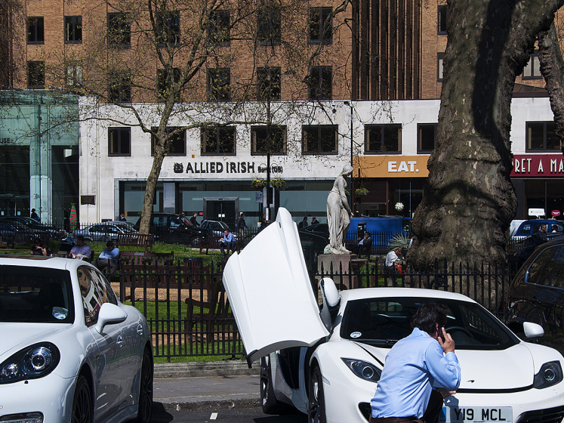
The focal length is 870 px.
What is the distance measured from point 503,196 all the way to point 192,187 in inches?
1664

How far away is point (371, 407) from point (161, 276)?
7.34 meters

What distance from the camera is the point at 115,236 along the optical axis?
1489 inches

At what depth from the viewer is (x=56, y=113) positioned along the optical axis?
1902 inches

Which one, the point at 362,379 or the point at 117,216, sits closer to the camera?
the point at 362,379

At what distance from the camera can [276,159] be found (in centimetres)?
5238

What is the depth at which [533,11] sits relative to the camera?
12.6 meters

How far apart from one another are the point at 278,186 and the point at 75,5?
54.1 feet

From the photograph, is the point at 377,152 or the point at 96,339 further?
the point at 377,152

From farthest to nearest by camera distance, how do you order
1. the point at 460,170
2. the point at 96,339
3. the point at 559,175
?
the point at 559,175 > the point at 460,170 > the point at 96,339

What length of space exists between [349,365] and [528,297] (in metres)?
4.03

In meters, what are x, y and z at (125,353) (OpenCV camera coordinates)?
(-1.27, 1.15, 7.07)

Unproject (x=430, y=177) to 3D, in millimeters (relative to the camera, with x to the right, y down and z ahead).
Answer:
(2211, -510, 12863)

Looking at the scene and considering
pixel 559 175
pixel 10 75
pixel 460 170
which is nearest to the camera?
pixel 460 170

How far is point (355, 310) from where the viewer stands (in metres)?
7.59

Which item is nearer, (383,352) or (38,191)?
(383,352)

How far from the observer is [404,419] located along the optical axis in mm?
5839

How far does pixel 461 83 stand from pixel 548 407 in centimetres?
705

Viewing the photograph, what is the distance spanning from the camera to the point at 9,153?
5275 cm

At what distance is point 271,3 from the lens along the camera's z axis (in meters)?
28.8

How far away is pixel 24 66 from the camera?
30255mm

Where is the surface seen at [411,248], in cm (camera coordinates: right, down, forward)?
(196, 55, 1305)

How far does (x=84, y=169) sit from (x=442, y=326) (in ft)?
161
